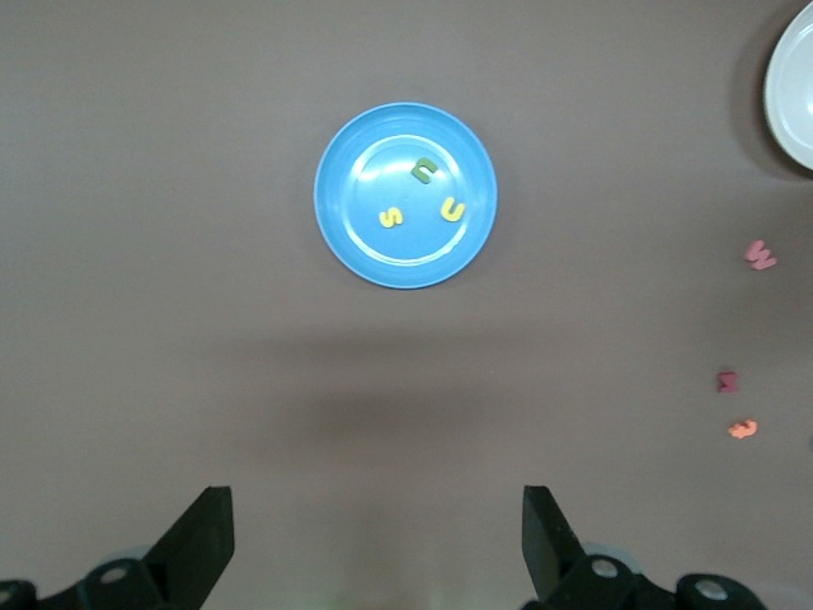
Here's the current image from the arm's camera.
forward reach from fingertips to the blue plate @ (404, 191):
40.0 cm.
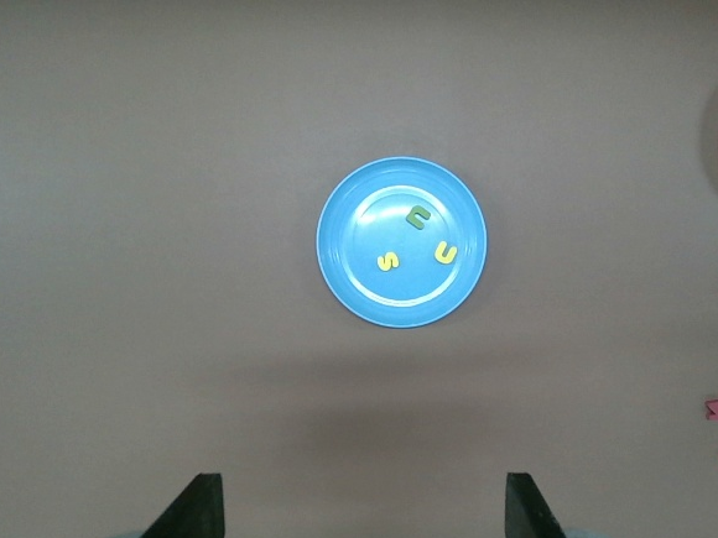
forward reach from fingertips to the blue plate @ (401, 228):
42.0 cm.
